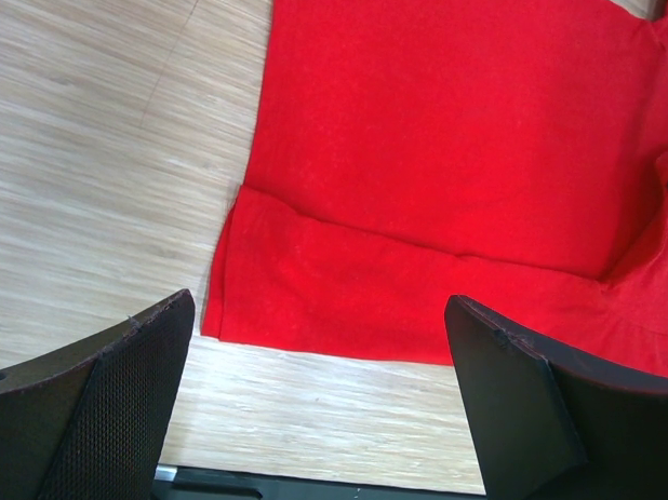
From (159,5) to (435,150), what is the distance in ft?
0.757

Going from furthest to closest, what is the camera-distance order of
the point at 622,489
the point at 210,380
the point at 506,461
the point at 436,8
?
the point at 436,8 > the point at 210,380 > the point at 506,461 > the point at 622,489

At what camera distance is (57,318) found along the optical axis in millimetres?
282

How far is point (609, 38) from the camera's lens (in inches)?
15.84

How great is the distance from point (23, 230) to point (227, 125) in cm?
15.0

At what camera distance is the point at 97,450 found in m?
0.085

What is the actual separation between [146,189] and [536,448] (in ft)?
0.918

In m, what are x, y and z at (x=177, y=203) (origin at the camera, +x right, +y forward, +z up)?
(-0.110, 0.299, 0.033)

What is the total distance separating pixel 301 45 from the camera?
12.33 inches

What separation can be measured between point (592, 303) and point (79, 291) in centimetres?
45.7

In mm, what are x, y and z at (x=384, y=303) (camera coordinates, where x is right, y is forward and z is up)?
(42, 355, -45)

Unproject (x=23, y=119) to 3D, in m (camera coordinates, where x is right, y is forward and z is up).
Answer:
(-0.197, 0.265, 0.083)

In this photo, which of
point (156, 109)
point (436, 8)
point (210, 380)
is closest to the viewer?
point (156, 109)

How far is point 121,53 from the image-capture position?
0.279 m

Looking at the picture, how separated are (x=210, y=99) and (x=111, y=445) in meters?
0.259

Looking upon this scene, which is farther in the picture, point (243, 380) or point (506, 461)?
point (243, 380)

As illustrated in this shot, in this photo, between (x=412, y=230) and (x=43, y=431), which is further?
(x=412, y=230)

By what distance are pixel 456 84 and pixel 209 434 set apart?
0.346 m

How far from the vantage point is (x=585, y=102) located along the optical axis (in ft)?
1.316

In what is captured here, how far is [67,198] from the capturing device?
27.7 cm

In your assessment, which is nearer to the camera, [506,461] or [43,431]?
[43,431]

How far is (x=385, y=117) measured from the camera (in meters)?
0.340

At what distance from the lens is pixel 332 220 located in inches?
13.19
